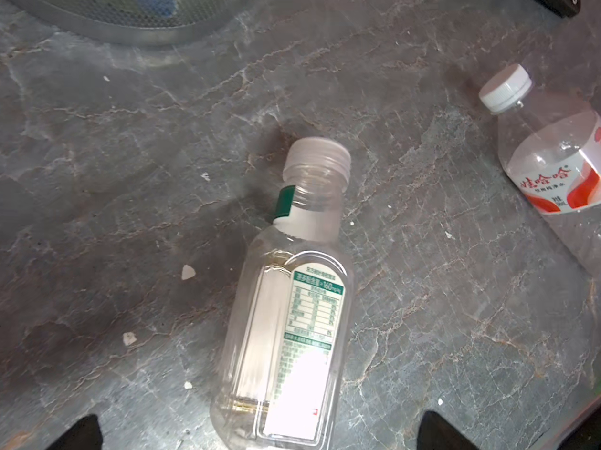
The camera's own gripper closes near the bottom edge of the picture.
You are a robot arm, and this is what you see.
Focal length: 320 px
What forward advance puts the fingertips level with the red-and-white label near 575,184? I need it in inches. about 7.4 in
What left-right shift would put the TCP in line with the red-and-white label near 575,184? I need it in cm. right: 25.7 cm
